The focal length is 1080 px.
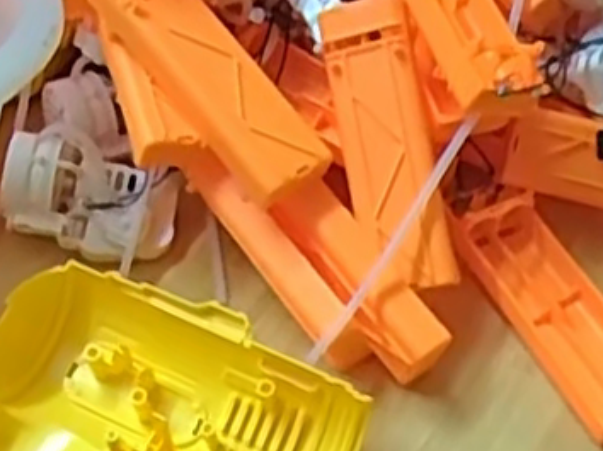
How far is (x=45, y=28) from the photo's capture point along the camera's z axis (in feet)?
1.247

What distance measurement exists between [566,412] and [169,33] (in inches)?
7.82

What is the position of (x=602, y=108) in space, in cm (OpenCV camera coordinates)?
(11.7, -4.6, 42.8)

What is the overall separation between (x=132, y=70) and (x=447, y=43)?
11.7cm

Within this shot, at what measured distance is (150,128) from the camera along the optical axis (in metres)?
0.389

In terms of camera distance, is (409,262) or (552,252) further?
(552,252)

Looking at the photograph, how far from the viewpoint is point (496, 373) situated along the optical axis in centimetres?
40.5

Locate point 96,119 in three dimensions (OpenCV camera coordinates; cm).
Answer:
(-8.4, -4.3, 43.7)

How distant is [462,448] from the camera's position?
384 millimetres

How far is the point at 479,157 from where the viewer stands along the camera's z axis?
44.3 centimetres

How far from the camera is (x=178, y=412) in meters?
0.382

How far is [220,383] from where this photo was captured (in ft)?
1.251

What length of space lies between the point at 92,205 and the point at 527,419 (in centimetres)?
18.2

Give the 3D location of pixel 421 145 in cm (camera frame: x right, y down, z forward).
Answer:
(4.3, -2.9, 39.0)

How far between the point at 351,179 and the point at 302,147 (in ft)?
0.079

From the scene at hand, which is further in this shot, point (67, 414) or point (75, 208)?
point (75, 208)

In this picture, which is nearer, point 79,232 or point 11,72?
point 11,72

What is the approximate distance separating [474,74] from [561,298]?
10.0cm

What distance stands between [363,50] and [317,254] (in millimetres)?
77

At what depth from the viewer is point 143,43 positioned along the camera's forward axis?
1.291 ft

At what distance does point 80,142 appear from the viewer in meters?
0.420
